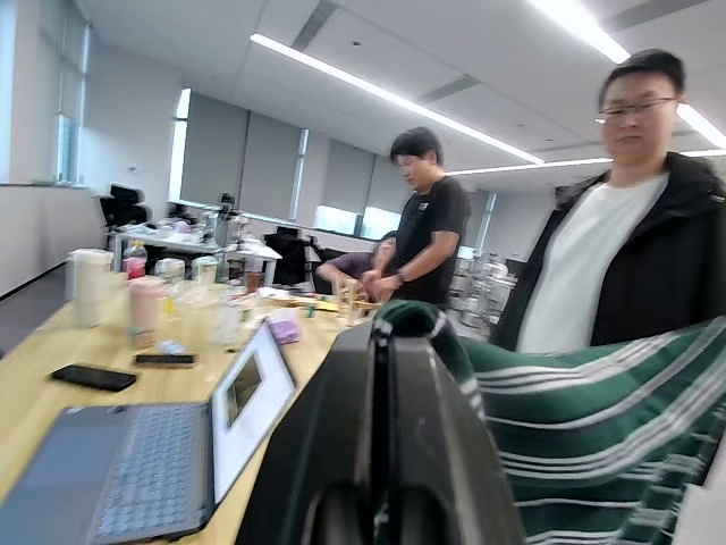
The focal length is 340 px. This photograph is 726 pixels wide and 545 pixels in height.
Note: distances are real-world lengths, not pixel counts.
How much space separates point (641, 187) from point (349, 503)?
1.043 meters

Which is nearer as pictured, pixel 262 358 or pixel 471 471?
pixel 471 471

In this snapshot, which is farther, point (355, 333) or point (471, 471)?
point (355, 333)

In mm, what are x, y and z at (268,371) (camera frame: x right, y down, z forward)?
(-160, 120, 545)

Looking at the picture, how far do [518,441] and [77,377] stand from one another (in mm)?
844

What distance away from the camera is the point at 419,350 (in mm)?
75

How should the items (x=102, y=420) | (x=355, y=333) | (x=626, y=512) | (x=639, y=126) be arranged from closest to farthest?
1. (x=355, y=333)
2. (x=626, y=512)
3. (x=102, y=420)
4. (x=639, y=126)

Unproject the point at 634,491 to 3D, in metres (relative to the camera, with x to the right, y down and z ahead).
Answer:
(0.119, 0.087, 0.153)

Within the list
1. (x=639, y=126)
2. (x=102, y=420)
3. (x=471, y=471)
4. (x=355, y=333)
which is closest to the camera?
(x=471, y=471)

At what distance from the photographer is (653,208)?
2.541ft

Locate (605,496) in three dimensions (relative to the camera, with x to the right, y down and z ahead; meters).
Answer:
(0.100, 0.085, 0.145)

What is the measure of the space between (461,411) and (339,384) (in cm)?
2.4

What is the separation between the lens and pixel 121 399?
2.125 feet

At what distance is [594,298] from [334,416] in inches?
36.71

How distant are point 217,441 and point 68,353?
488mm

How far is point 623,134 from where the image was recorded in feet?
2.664

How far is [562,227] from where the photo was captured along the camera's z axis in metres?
0.916

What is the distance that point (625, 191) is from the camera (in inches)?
32.85

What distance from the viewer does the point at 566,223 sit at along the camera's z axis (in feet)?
2.988

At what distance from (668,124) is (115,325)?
1494 millimetres

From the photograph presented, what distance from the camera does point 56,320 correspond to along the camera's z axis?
915 millimetres

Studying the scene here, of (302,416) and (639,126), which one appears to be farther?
(639,126)

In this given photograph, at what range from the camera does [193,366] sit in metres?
0.822
